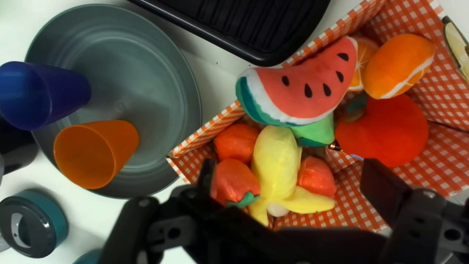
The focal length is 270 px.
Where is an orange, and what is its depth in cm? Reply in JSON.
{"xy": [399, 65], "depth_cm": 21.7}
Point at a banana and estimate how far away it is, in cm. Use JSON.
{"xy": [276, 165], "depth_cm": 27.2}
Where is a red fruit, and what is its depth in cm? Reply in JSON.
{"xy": [384, 132], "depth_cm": 24.4}
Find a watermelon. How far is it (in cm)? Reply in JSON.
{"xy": [303, 78], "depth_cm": 19.8}
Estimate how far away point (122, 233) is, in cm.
9.2
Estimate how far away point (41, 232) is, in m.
0.422
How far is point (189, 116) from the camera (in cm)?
35.4
